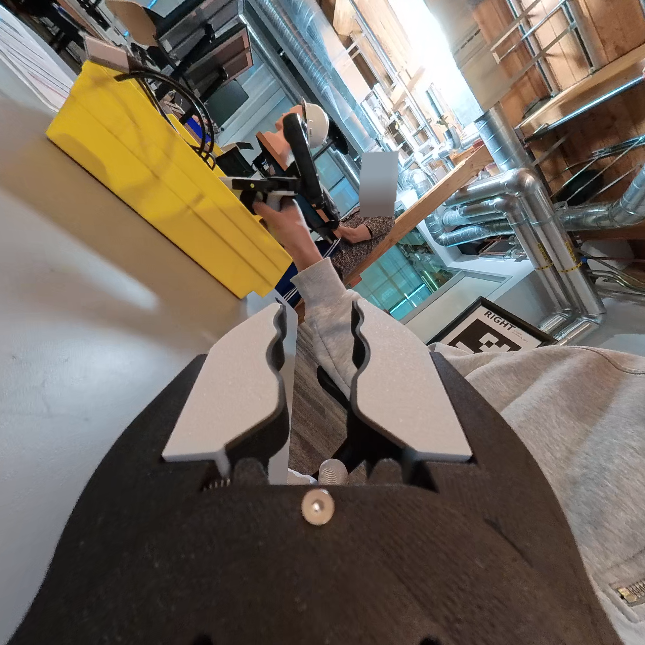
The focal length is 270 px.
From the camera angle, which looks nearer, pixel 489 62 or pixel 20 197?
pixel 20 197

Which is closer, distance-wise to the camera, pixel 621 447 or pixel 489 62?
pixel 621 447

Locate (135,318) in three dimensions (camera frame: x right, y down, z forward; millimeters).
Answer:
(-140, -3, 202)

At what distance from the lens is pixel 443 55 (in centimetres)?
210.7

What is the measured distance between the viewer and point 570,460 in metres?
0.25

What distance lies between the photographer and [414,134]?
13.193ft

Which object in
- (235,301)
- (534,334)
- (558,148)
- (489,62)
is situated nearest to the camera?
(235,301)

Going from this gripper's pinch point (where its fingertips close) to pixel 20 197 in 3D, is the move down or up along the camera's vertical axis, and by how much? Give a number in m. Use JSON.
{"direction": "up", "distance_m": 0.080}

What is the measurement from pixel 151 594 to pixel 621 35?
348.7cm

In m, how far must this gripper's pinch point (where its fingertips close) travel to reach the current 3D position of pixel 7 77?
0.46

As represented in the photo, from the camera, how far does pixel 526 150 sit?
8.611 feet

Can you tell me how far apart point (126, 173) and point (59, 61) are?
1.558 ft

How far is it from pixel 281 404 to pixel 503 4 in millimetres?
3899

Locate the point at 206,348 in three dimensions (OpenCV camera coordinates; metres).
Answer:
(-0.108, 0.025, 0.253)

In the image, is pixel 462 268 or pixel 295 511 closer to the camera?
pixel 295 511

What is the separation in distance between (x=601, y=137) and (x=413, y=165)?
2197 millimetres

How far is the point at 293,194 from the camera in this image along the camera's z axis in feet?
1.38

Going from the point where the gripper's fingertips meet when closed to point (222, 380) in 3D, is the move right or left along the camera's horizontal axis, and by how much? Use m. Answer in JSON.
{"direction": "left", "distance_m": 0.029}

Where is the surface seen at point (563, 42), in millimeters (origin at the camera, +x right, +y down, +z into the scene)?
(1939, -2246, 2174)

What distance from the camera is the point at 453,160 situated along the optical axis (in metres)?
3.52

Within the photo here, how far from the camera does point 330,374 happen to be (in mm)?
480

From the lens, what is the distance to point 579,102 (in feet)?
6.55

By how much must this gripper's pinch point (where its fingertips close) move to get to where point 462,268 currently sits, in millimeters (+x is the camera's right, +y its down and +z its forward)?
(2084, -791, 3893)

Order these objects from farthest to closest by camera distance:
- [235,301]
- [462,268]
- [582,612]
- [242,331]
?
1. [462,268]
2. [235,301]
3. [242,331]
4. [582,612]

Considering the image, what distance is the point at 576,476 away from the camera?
0.23m

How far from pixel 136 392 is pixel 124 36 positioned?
334.1 cm

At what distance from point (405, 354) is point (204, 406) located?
0.213 ft
